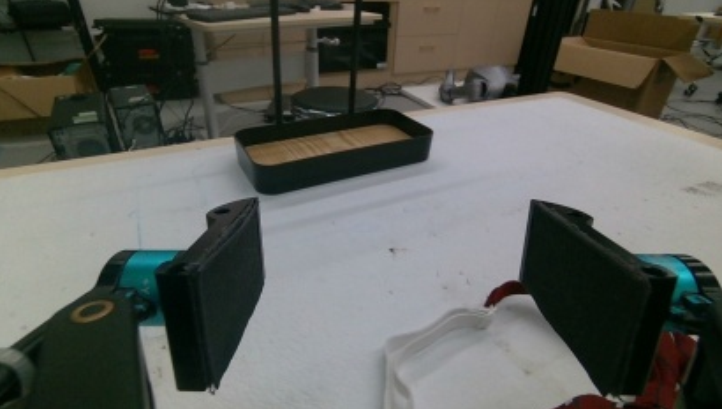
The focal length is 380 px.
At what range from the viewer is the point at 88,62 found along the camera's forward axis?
2.200m

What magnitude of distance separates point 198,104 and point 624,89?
2.399 m

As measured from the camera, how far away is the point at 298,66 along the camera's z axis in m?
2.019

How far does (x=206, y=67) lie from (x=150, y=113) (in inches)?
13.57

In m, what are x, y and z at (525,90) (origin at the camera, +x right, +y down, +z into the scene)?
(0.635, -0.439, 1.478)

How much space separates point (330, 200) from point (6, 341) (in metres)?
0.233

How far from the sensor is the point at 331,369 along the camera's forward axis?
0.202 metres

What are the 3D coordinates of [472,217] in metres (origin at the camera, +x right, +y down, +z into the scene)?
(0.097, 0.011, 0.332)

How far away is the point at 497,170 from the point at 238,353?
317 mm

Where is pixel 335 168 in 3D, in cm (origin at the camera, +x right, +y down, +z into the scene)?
(-2.5, -3.5, 36.8)

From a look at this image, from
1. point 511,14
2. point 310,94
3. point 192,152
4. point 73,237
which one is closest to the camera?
point 73,237

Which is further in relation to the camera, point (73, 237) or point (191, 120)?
point (191, 120)

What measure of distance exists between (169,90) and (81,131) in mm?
1441

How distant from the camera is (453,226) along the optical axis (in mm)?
319

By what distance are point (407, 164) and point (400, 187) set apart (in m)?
0.052

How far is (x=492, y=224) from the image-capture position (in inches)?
12.77

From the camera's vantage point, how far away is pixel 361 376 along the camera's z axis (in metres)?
0.199

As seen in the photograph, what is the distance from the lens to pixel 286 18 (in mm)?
1474

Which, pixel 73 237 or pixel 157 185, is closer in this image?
pixel 73 237

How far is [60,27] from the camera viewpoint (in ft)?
7.122

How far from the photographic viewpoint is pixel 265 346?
213 millimetres

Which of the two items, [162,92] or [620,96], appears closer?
[620,96]

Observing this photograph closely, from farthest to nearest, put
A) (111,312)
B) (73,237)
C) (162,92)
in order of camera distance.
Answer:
(162,92), (73,237), (111,312)
